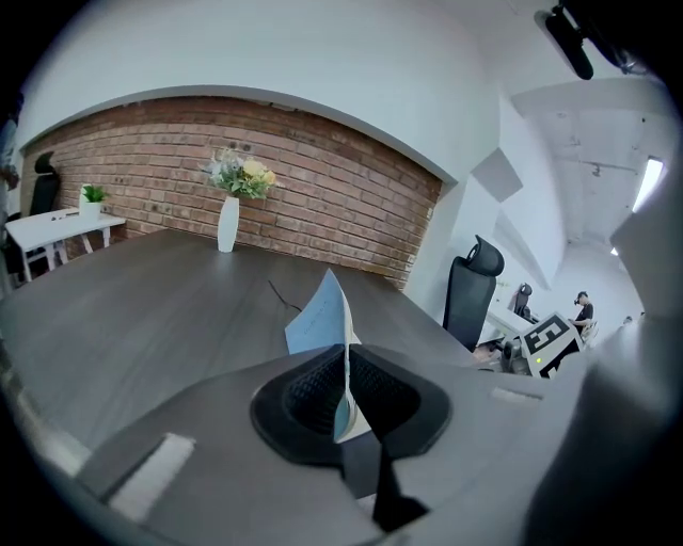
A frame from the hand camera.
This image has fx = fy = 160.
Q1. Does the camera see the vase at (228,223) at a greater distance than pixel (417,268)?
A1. No

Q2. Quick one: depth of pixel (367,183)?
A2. 741 mm

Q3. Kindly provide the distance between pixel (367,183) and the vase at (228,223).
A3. 643 mm

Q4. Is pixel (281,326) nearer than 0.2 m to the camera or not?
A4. No

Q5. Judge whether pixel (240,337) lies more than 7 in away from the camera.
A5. Yes

